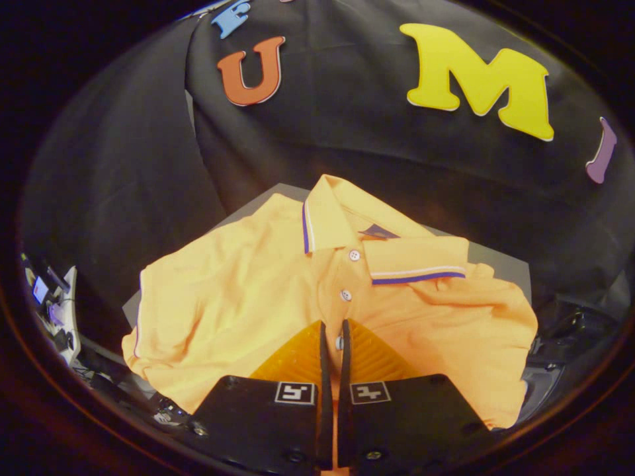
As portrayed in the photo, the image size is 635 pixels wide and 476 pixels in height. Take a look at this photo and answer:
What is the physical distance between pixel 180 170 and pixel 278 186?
2.162 feet

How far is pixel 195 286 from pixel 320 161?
56.7 centimetres

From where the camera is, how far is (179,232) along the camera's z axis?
2.583 ft

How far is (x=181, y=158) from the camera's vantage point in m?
0.652

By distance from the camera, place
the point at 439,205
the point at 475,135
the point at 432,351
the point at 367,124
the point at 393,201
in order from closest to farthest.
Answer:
the point at 432,351 < the point at 475,135 < the point at 367,124 < the point at 439,205 < the point at 393,201

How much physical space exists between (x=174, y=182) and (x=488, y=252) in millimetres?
946

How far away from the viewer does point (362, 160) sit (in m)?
0.551

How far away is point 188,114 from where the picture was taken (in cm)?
56.3

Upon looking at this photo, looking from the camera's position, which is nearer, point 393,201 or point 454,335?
point 454,335

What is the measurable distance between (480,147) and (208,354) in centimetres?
61.9

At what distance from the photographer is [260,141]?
2.137 ft

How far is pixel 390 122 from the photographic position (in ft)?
1.391

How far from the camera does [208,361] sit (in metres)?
0.114

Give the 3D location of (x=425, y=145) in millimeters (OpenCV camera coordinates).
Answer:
(257, -264, 424)

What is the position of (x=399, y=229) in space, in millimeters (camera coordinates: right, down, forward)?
(81, -10, 200)

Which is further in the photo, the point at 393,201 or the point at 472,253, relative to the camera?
the point at 393,201

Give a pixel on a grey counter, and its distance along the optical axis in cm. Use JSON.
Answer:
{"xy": [497, 264], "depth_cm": 15.1}

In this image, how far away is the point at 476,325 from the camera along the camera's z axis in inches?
4.41
